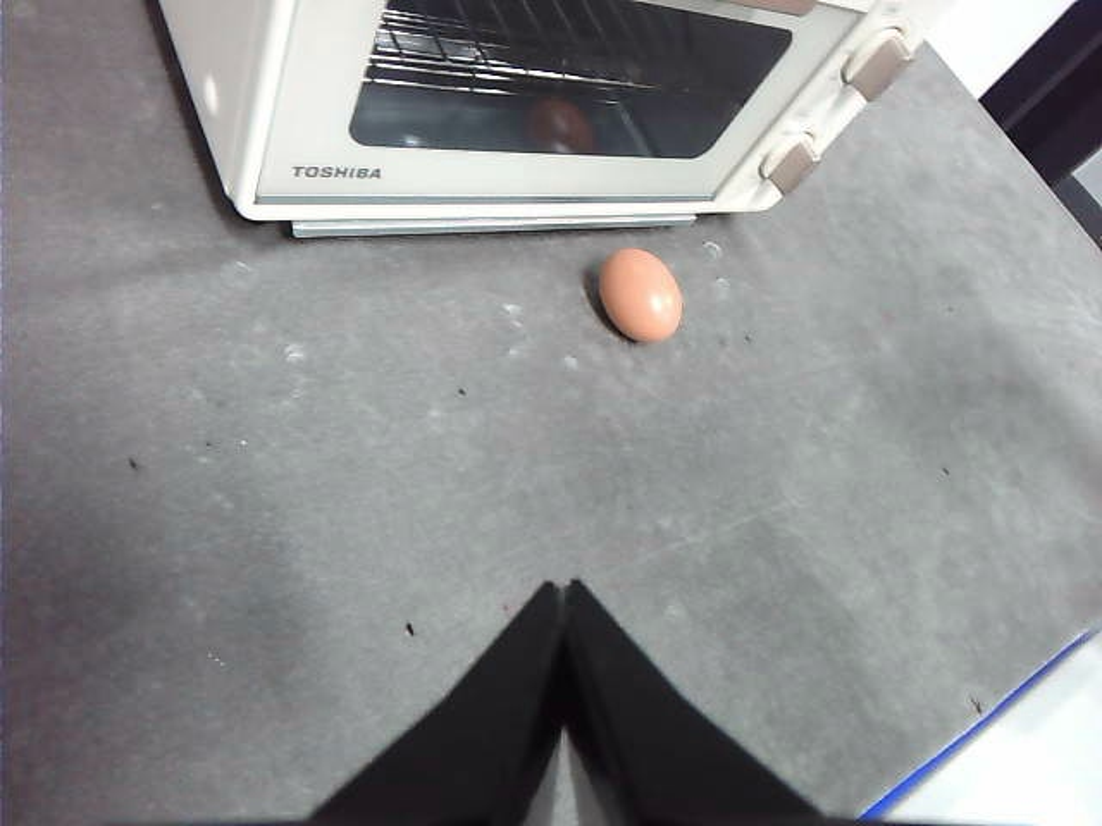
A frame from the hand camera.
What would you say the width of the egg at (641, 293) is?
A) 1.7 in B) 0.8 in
A
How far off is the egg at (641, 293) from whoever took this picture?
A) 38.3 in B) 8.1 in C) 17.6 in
C
